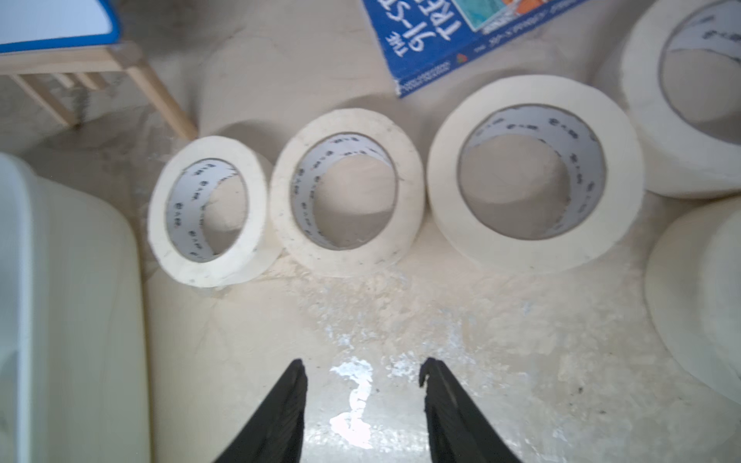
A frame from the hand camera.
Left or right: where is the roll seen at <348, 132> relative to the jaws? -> Going by the photo, left.
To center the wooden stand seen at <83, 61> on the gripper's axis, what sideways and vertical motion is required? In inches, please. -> The gripper should go 8.3 in left and 4.2 in up.
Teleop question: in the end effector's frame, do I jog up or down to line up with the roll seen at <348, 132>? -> To aim directly at the roll seen at <348, 132>, the end effector must shift, in its own frame, up.
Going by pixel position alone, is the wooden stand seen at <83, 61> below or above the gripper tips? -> The wooden stand seen at <83, 61> appears above the gripper tips in the photo.
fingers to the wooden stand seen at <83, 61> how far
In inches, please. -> Distance is 11.2 in.
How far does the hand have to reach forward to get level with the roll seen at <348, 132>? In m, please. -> Roughly 0.136 m ahead of the tips.
